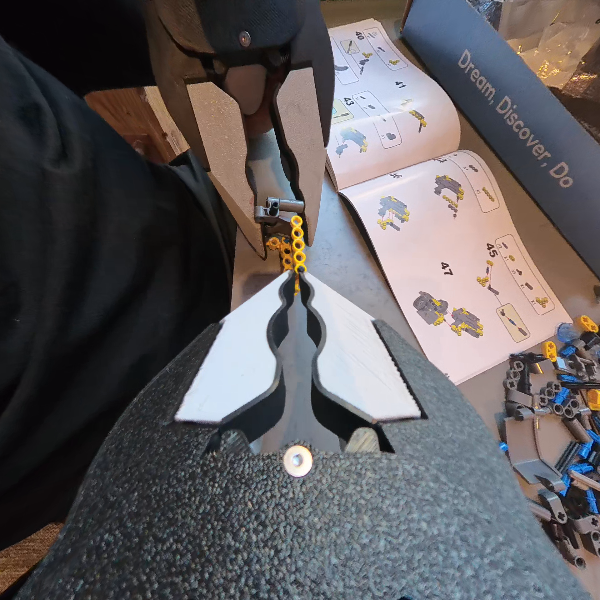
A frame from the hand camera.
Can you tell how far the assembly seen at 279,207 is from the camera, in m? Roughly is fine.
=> Approximately 0.16 meters.
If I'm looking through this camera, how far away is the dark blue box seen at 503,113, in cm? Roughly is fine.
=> I'd estimate 22 centimeters.
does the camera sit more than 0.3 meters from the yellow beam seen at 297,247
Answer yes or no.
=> No.
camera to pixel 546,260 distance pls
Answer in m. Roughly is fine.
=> It's 0.22 meters away.
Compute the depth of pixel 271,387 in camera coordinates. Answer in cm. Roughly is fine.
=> Maybe 7 centimeters.
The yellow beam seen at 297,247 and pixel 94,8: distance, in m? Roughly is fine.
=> Roughly 0.25 meters in a straight line.
